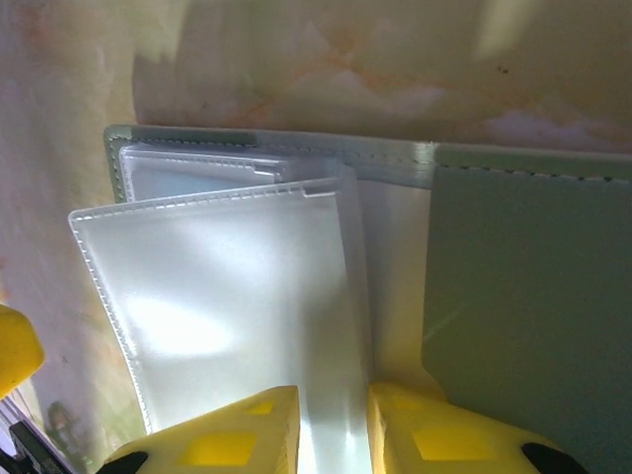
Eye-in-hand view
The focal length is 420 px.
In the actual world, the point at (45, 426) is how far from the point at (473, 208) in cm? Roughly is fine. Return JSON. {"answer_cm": 39}
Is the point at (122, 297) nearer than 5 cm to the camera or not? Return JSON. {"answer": false}
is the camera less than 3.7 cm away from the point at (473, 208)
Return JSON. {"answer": false}
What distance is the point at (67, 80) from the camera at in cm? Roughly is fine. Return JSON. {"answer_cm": 14}
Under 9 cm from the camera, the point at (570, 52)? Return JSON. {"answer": true}
